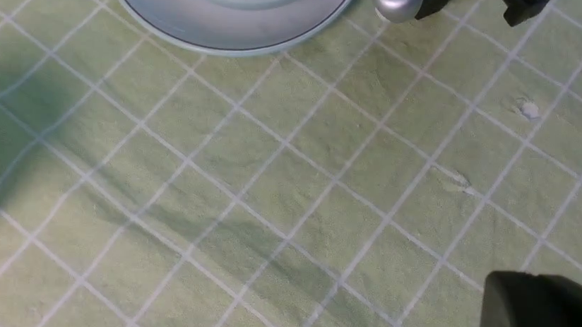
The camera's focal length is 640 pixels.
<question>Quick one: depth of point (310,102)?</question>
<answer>approximately 0.412 meters</answer>
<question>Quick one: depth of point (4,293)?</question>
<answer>approximately 0.369 meters</answer>
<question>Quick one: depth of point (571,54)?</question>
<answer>approximately 0.429 meters</answer>
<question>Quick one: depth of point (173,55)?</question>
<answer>approximately 0.419 meters</answer>
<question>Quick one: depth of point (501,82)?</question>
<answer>approximately 0.420 meters</answer>
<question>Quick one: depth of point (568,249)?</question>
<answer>approximately 0.387 meters</answer>
